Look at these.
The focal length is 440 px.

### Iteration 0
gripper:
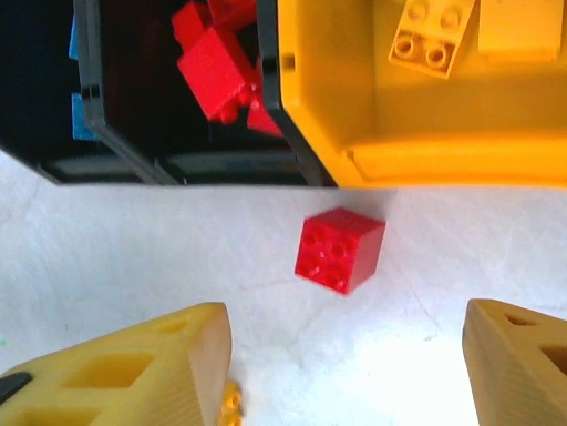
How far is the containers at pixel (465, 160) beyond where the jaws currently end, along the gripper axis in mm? 96 mm

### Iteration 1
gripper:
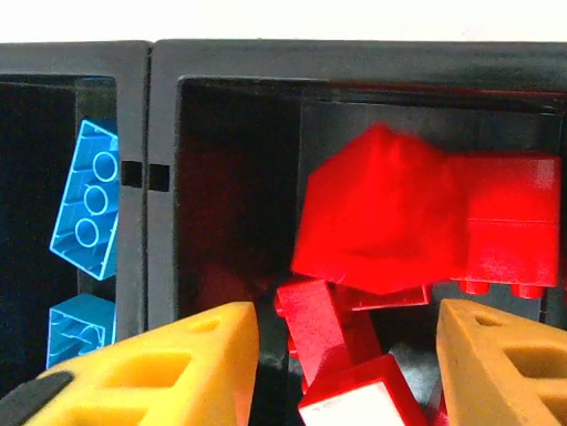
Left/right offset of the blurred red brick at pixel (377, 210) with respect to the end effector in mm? 10 mm to the right
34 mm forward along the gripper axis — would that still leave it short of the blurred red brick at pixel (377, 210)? Yes
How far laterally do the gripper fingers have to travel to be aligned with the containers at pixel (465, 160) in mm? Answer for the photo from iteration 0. 51 mm to the right
